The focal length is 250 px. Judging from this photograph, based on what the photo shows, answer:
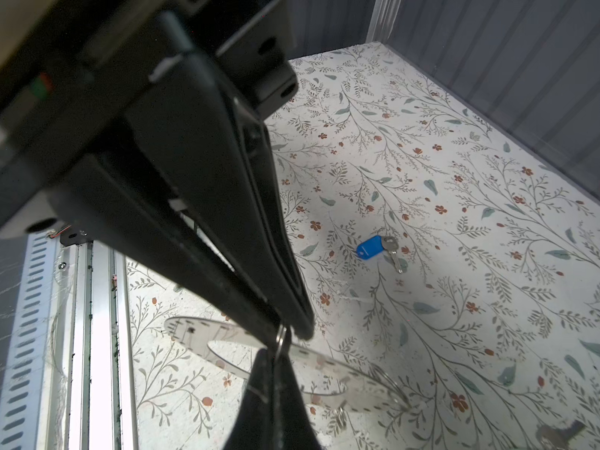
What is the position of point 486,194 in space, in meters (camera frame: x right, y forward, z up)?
(0.300, 0.447, 0.047)

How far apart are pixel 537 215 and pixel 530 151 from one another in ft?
0.550

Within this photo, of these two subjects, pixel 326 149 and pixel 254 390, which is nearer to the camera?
pixel 254 390

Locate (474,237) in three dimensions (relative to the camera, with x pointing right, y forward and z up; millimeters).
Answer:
(252, 400, -16)

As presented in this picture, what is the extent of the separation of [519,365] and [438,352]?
8.6 centimetres

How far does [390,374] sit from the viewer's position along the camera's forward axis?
29.3 cm

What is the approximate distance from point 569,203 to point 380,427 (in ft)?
1.474

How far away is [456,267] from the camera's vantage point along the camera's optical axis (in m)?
0.371

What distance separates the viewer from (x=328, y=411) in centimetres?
26.9

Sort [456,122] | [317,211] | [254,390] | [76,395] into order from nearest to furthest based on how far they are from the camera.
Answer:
[254,390] → [76,395] → [317,211] → [456,122]

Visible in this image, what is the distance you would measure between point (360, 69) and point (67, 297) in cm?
72.5

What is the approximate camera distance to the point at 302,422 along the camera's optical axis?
6.3cm

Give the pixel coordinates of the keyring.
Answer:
[335,374]

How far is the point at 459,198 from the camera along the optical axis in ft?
1.438

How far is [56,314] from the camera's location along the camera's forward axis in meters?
0.281

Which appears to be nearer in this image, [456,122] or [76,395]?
[76,395]

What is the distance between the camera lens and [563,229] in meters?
0.421

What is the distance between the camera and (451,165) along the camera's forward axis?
478 mm
